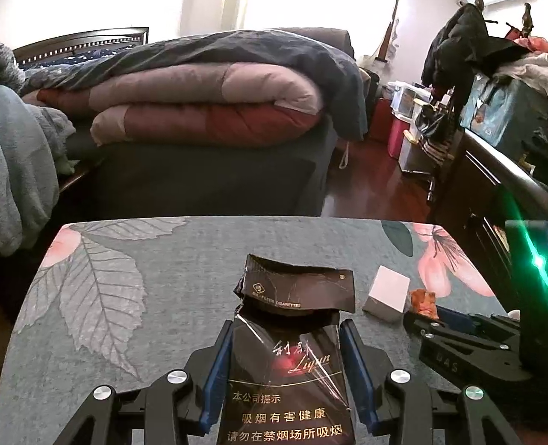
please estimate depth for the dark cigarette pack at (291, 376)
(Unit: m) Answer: Its depth is about 0.093 metres.
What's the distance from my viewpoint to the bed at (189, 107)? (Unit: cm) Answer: That's 47.1 centimetres.
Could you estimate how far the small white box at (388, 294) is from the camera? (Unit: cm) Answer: Somewhere near 21.3 centimetres.
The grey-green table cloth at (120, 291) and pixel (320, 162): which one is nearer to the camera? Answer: The grey-green table cloth at (120, 291) is nearer the lens.
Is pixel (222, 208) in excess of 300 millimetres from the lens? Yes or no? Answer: yes
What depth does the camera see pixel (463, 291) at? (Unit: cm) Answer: Maybe 25.2 centimetres.
